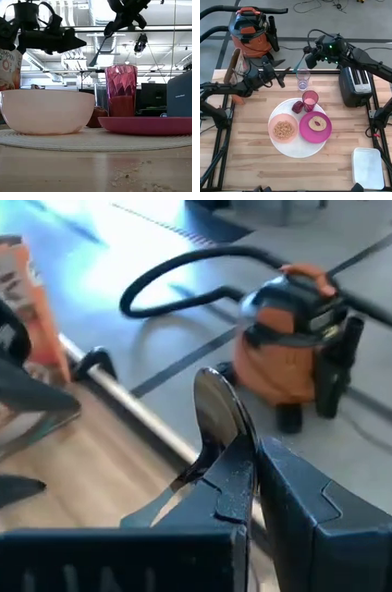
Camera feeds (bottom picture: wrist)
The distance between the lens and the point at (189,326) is 216 centimetres.
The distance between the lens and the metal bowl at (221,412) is 12 centimetres.
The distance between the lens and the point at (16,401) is 23 centimetres.
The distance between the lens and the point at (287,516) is 7 centimetres.
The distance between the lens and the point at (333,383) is 136 centimetres.
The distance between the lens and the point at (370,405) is 164 centimetres.
